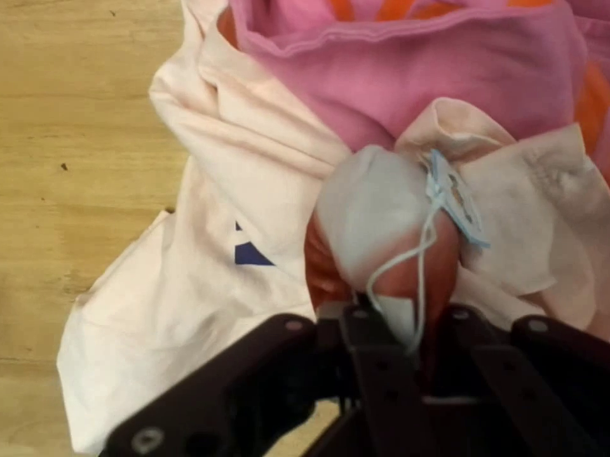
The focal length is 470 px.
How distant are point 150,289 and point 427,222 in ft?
0.591

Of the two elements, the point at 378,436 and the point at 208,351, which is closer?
the point at 378,436

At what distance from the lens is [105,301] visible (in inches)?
10.66

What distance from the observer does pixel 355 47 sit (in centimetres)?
17.8

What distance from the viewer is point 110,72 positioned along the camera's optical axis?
0.263m

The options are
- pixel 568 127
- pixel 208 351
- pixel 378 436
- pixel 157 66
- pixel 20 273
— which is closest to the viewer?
pixel 378 436

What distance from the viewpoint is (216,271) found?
0.255 meters

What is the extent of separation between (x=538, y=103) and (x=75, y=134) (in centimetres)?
24.8

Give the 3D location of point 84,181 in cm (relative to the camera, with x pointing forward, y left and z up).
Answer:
(28.9, 13.7, 2.9)

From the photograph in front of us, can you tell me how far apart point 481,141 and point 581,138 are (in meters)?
0.033

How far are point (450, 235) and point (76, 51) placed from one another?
0.234 meters

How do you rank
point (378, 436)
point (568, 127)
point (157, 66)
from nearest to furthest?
1. point (378, 436)
2. point (568, 127)
3. point (157, 66)

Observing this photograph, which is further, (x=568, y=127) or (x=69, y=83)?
(x=69, y=83)

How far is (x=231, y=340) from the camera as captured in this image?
0.951 ft

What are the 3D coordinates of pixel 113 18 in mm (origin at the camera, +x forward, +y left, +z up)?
(253, 104, 114)

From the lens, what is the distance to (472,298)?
0.612ft

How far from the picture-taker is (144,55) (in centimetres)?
25.7

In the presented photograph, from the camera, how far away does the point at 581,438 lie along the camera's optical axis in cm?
7.5

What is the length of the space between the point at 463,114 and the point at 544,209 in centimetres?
4.9

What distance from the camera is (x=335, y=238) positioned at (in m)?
0.148

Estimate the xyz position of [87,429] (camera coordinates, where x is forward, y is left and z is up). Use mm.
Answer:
(297, 140, -129)

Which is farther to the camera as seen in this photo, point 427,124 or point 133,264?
point 133,264

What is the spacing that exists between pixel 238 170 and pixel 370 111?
0.212 ft
